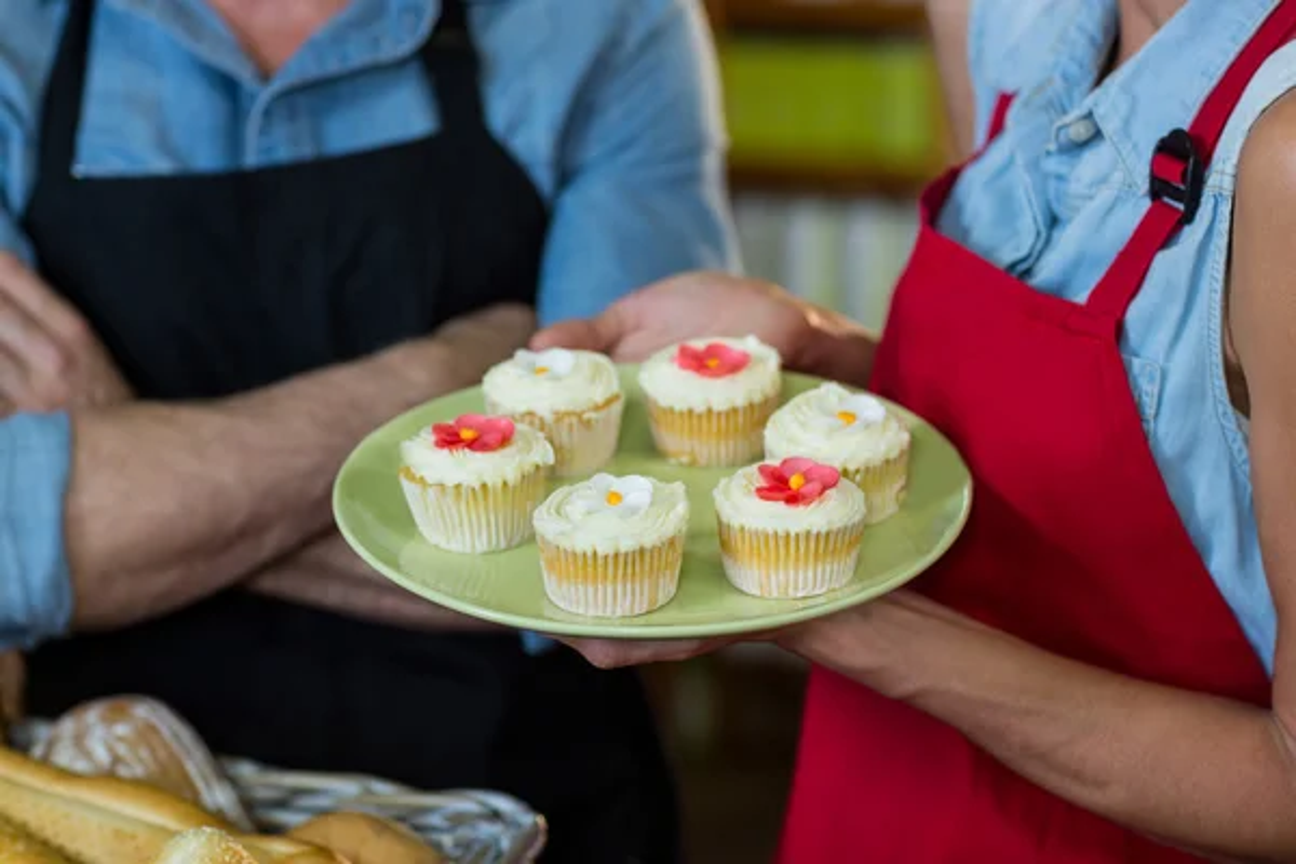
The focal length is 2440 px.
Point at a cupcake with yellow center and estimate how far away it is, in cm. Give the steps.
Position in the image: (612, 545)
Opposite edges: (545, 575), (687, 510)
Span in the image = sqrt((687 - 545)^2 + (575 - 510)^2) = 156 px
Real span ≈ 7.0 cm
Depth = focal length * real span / span in the image = 2440 * 7.0 / 156 = 109.5 cm
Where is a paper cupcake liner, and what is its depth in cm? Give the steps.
Position in the image: (612, 577)
Opposite edges: (545, 582), (679, 575)
Span in the image = sqrt((679 - 545)^2 + (582 - 575)^2) = 134 px
Real span ≈ 5.9 cm
Depth = focal length * real span / span in the image = 2440 * 5.9 / 134 = 107.4 cm
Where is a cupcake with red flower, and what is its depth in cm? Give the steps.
Position in the image: (476, 482)
Opposite edges: (407, 497), (551, 465)
Span in the image = sqrt((551 - 407)^2 + (497 - 465)^2) = 148 px
Real span ≈ 7.0 cm
Depth = focal length * real span / span in the image = 2440 * 7.0 / 148 = 115.4 cm
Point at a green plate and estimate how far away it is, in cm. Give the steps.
Position in the image: (700, 569)
Opposite edges: (342, 530), (951, 538)
Span in the image = sqrt((951 - 342)^2 + (538 - 530)^2) = 609 px
Real span ≈ 27.7 cm
Depth = focal length * real span / span in the image = 2440 * 27.7 / 609 = 111.0 cm
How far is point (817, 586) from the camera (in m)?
1.07
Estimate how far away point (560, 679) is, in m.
1.39
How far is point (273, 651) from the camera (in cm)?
136.4
